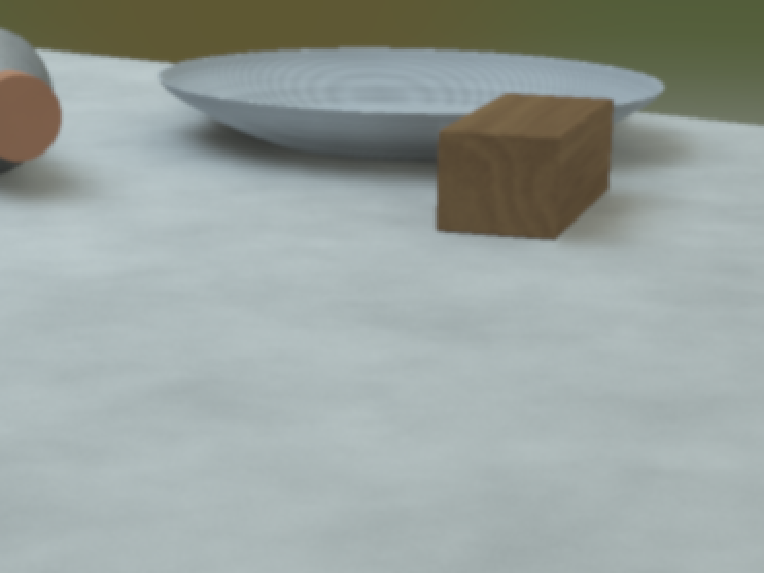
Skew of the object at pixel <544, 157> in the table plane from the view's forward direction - 15°
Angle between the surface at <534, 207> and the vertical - 0°
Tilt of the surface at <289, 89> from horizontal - 26°
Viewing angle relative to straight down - 77°
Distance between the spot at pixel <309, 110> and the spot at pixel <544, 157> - 13.7 cm
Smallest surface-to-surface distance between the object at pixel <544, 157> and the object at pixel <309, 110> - 0.6 cm
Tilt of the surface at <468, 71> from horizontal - 34°
